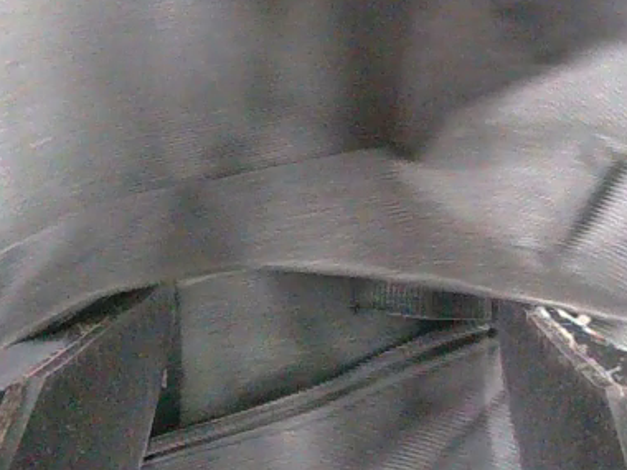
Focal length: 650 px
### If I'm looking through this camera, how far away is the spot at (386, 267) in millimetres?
About 123mm

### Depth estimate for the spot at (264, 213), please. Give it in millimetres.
About 134mm

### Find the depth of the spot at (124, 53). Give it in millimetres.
About 154mm

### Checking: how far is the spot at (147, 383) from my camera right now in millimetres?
About 135mm

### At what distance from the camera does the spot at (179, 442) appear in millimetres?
About 155mm

